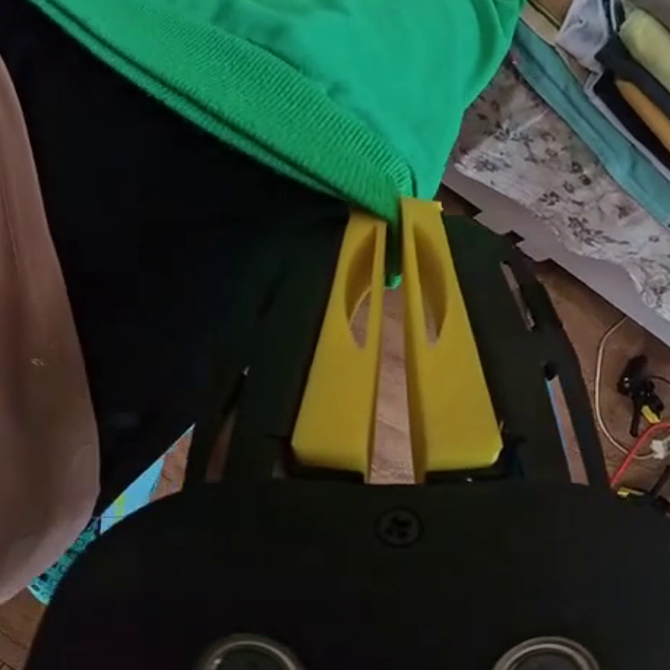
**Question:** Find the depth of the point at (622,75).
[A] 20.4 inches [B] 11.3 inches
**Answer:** B

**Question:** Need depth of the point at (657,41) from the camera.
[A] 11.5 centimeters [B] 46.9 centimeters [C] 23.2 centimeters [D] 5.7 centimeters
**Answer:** C

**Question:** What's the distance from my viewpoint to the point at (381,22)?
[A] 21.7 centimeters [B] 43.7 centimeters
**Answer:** A

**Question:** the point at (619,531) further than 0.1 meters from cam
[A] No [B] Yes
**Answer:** A

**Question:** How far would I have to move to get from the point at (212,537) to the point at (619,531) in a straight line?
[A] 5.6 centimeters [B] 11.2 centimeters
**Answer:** A

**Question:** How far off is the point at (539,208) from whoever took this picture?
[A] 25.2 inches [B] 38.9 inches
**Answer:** A

